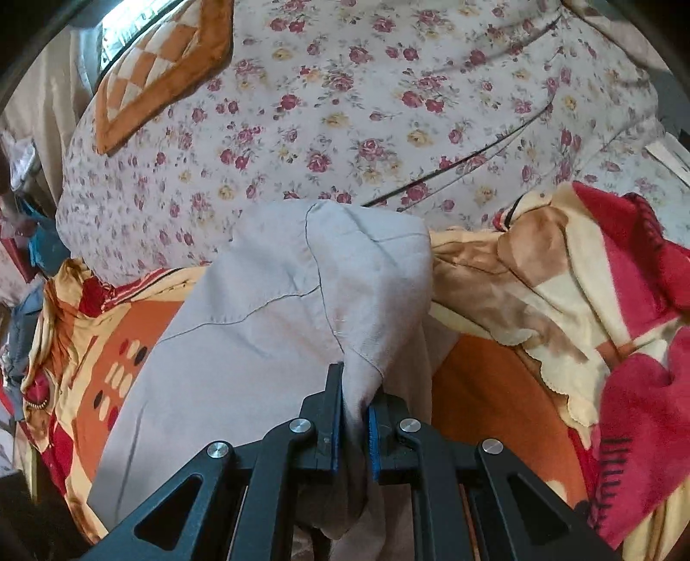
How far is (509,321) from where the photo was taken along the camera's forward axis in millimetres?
193

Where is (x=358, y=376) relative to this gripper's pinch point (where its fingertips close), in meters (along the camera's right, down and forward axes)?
(0.003, -0.012, -0.039)

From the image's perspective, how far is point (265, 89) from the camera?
258mm

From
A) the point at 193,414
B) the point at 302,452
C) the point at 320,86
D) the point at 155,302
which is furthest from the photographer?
the point at 155,302

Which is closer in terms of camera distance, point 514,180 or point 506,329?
point 506,329

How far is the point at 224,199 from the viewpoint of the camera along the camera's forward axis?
324 mm

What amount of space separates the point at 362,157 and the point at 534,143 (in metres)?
0.21

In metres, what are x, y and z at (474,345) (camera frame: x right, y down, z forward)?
(0.100, 0.031, 0.192)

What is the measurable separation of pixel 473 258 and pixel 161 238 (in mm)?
486

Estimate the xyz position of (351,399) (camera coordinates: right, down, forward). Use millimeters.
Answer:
(1, 32, 87)

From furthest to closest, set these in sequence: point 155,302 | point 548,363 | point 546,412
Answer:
point 155,302 → point 548,363 → point 546,412

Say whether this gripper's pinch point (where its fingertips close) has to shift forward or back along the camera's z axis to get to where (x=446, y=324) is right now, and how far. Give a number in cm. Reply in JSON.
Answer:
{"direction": "forward", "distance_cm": 8.5}

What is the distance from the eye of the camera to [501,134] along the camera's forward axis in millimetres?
217

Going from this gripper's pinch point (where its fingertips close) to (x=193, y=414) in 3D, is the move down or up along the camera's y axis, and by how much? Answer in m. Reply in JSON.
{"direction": "down", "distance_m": 0.021}

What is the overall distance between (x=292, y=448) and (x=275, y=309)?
9.9 centimetres

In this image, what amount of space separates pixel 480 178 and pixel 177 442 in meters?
0.35

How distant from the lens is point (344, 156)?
27.5 centimetres

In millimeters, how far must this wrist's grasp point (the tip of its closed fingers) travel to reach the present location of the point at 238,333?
73

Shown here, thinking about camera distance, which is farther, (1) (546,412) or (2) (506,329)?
(2) (506,329)

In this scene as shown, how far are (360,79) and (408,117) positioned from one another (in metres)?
0.08

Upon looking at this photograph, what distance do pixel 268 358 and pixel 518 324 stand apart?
7.54 inches

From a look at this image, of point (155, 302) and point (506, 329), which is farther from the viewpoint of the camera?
point (155, 302)

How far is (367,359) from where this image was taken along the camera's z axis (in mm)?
93

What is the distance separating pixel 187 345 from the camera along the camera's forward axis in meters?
0.15

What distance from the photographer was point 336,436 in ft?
0.23

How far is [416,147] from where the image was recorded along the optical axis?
25.2cm

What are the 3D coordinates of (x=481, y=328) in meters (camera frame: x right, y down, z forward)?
(0.111, 0.019, 0.201)
